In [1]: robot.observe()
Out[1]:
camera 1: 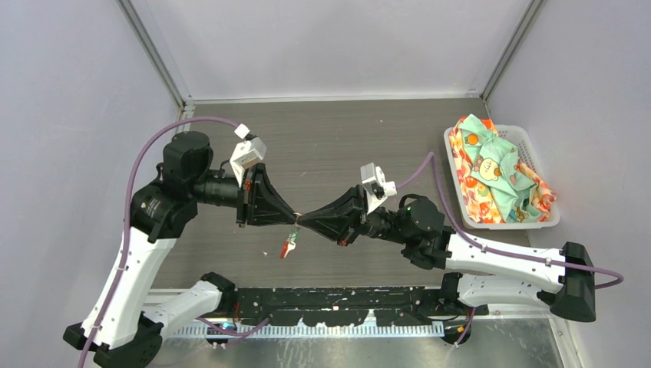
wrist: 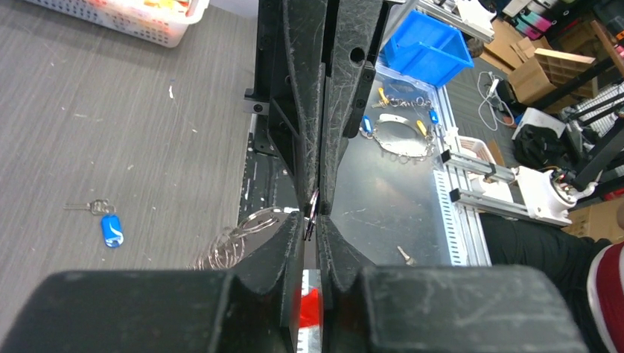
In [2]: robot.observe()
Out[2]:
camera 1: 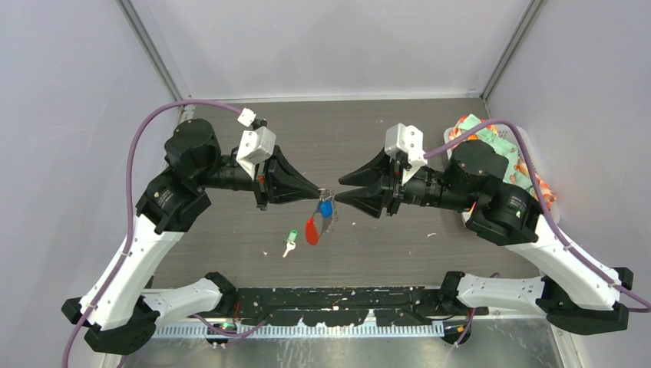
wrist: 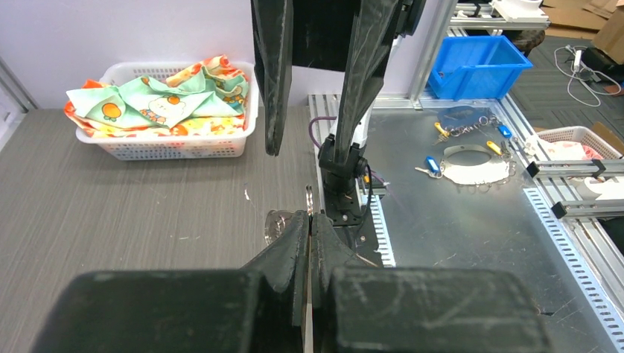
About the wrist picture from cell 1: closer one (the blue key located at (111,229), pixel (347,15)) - Pixel (347,15).
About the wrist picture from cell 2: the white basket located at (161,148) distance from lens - 68 cm.
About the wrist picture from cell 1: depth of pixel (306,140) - 15 cm.
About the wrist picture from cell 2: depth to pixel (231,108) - 77 cm.
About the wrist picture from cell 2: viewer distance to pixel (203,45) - 75 cm.
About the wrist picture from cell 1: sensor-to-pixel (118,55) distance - 58 cm.
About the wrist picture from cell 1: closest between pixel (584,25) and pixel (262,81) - Pixel (262,81).
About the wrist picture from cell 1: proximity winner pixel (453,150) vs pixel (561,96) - Pixel (453,150).
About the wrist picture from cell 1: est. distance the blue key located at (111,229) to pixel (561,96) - 369 cm.
